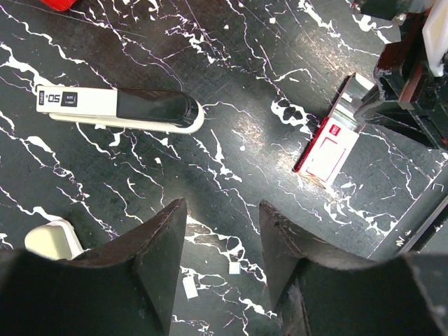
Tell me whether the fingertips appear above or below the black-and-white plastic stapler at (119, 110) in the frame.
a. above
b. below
b. below

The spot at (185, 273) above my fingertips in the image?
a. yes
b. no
b. no

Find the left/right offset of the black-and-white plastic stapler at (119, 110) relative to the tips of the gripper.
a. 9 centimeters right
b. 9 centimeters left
b. 9 centimeters left

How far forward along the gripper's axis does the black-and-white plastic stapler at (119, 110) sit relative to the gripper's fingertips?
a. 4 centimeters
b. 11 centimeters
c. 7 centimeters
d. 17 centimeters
b. 11 centimeters

